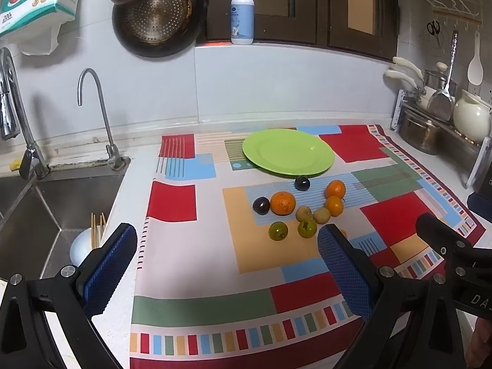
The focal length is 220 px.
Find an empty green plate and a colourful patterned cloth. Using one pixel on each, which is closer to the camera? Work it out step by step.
Empty green plate: at (288, 152), depth ≈ 51.7 cm
Colourful patterned cloth: at (194, 263), depth ≈ 27.3 cm
Compare the depths: 27.3 < 51.7
Closer to the camera: colourful patterned cloth
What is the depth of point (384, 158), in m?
0.496
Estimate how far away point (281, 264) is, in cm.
26.8
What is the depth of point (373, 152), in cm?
52.2
